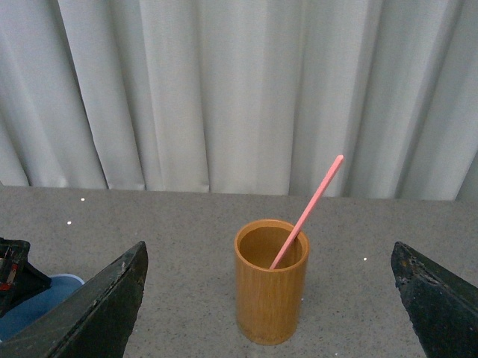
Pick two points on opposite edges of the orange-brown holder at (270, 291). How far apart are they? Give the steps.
Real span ≈ 7.3 cm
Opposite edges: (236, 282), (303, 282)
Apparent span = 303 - 236 = 67 px
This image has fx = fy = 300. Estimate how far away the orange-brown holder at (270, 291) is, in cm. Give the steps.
Depth = focal length · real span / apparent span = 300 · 7.3 / 67 = 32.7 cm
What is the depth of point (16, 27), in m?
0.49
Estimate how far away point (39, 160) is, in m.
0.65
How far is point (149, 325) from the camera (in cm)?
37.6
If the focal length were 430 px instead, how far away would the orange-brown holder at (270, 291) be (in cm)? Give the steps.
Depth = focal length · real span / apparent span = 430 · 7.3 / 67 = 46.9 cm
